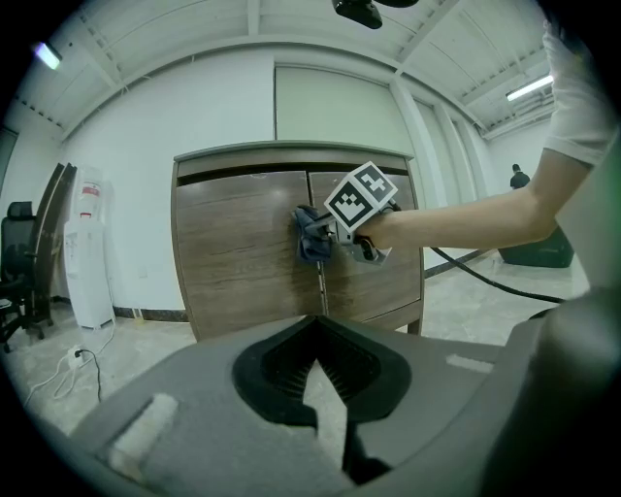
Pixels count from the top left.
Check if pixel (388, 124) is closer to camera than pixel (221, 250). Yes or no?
no
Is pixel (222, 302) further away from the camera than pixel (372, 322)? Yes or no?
no
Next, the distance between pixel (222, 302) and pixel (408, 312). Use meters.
0.587
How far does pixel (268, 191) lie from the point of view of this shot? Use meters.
0.353
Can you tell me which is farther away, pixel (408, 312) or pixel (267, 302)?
pixel (408, 312)
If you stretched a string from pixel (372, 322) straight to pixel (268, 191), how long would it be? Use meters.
0.491
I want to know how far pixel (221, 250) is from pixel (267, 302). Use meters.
0.175
